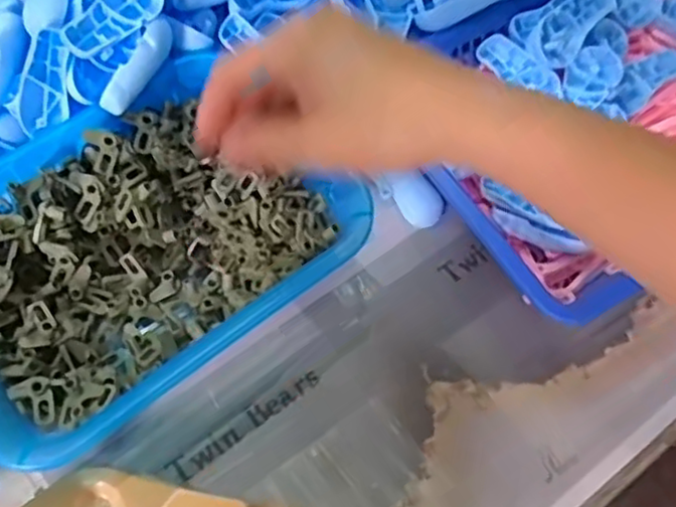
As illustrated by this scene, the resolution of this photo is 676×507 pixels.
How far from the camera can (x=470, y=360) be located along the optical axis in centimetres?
41.9

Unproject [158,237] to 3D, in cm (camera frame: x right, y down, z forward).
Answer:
(-11.4, -0.9, 42.1)

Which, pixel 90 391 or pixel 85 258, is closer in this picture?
pixel 90 391

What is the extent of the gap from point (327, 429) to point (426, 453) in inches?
2.37

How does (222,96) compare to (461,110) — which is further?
(222,96)

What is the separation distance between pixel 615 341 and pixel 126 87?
34.6 cm

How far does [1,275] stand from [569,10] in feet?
1.290

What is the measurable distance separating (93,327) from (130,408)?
0.063m

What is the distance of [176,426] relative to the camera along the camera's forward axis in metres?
0.398

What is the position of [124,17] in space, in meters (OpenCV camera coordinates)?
(-0.132, -0.144, 0.417)

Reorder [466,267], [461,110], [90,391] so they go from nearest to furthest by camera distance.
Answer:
[461,110] < [90,391] < [466,267]

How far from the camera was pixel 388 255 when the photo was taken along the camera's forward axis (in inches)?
17.96

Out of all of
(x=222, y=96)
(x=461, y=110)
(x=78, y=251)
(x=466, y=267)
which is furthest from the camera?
(x=466, y=267)

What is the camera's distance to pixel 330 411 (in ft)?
1.317

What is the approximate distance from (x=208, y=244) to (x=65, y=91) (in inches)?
5.13

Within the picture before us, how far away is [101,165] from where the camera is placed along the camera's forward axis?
0.418 meters

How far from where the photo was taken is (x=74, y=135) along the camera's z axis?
426 mm

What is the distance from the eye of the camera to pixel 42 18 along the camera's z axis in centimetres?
41.7

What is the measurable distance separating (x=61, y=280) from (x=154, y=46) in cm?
15.5

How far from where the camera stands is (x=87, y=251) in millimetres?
414

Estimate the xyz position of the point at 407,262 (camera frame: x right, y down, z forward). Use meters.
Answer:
(0.047, 0.007, 0.456)

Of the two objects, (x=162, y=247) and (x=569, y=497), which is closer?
(x=569, y=497)

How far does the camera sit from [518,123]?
0.894ft
